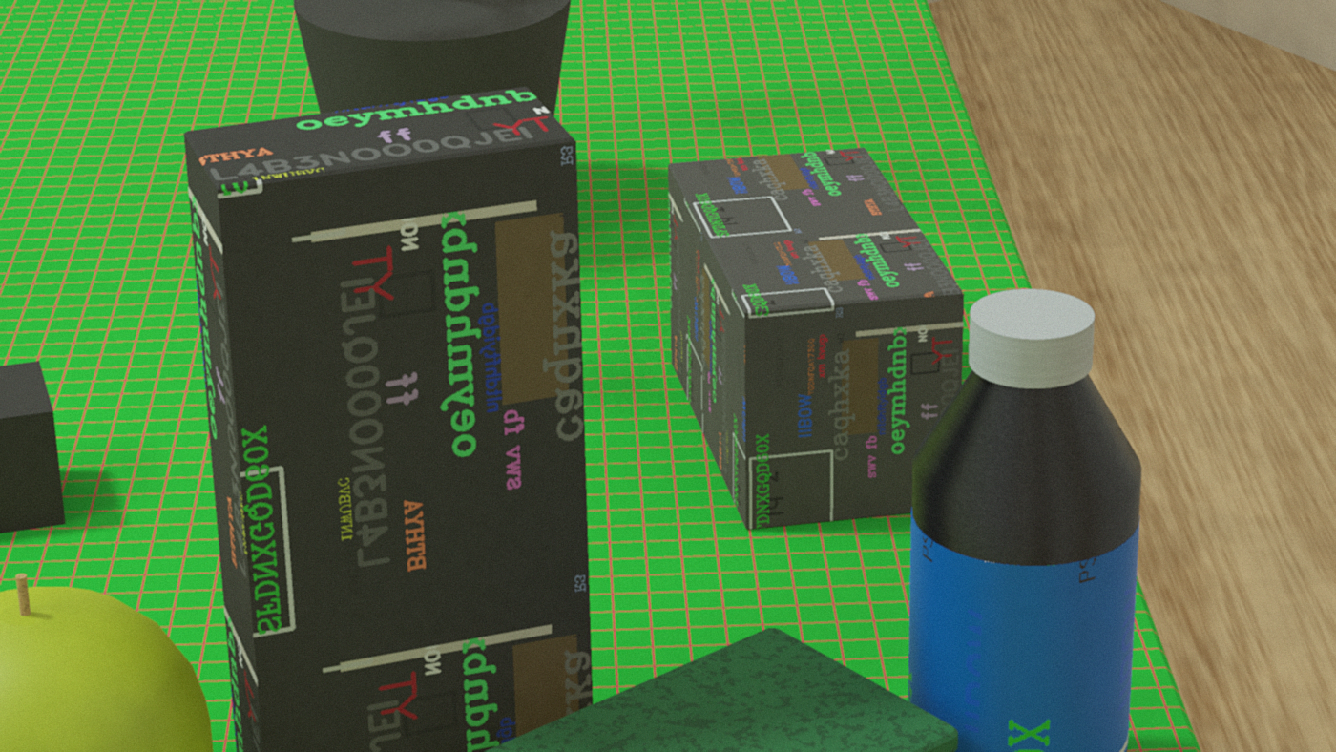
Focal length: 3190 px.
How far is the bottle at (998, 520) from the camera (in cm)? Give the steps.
Actual size ~ 5.6 cm
Edge pixels: (912, 518), (1139, 524)
Size in the image = sqrt((1139 - 912)**2 + (524 - 518)**2) = 227 px
Depth = focal length * actual size / size in the image = 3190 * 5.6 / 227 = 78.7 cm
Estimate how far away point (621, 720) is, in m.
0.793
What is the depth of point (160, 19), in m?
1.406
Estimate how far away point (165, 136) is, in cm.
127.3
